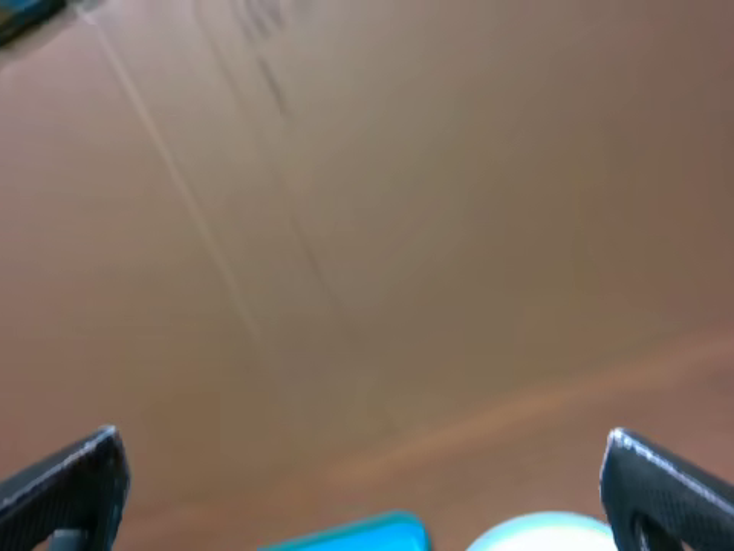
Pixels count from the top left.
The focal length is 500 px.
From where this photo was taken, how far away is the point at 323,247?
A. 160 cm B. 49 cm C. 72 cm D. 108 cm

C

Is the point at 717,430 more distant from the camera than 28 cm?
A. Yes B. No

A

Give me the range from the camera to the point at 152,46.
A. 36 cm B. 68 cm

B

